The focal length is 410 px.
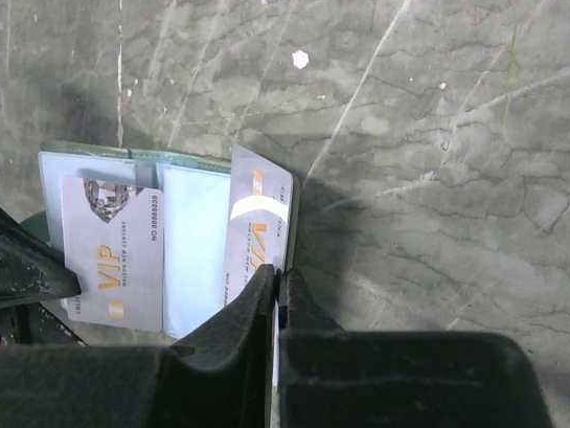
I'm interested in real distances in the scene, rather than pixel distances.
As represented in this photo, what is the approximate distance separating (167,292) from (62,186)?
0.248 feet

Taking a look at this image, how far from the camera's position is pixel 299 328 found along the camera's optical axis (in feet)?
0.29

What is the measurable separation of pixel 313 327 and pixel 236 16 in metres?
0.14

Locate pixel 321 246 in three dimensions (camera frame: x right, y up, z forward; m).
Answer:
(0.015, -0.013, 0.167)

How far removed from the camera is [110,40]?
225 mm

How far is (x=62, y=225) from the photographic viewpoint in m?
0.22

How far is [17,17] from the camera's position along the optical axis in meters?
0.28

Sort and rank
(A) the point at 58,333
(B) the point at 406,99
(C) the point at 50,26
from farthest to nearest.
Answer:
(A) the point at 58,333, (C) the point at 50,26, (B) the point at 406,99

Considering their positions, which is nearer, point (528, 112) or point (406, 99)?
point (528, 112)

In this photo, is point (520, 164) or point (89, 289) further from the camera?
point (89, 289)

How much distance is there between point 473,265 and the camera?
0.13m

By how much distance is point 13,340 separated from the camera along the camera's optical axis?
0.38 meters

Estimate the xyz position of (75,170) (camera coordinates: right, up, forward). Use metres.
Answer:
(-0.107, 0.022, 0.214)

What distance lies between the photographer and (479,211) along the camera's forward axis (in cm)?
12.8

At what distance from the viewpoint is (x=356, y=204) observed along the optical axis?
154 millimetres

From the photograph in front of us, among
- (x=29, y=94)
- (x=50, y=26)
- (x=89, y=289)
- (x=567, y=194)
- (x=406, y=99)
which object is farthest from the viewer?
(x=29, y=94)

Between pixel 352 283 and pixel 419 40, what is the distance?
0.09m

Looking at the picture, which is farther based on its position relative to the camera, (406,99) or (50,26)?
(50,26)

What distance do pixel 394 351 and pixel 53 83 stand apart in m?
0.30

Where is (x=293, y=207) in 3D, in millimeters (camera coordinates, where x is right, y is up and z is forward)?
(3, 2, 160)

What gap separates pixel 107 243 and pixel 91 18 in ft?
0.41

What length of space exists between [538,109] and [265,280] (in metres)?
0.09

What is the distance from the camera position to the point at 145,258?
216 mm
